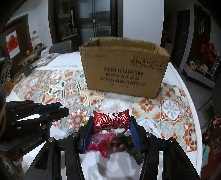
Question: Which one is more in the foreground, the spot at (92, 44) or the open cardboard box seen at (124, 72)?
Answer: open cardboard box seen at (124, 72)

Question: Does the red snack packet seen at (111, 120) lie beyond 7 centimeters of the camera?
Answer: yes

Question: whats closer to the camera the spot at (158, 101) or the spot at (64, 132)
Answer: spot at (64, 132)

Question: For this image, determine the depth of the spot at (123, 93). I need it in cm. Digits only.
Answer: 27.3

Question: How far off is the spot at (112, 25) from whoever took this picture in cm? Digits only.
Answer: 102.0

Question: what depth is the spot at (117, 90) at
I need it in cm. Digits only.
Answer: 26.9

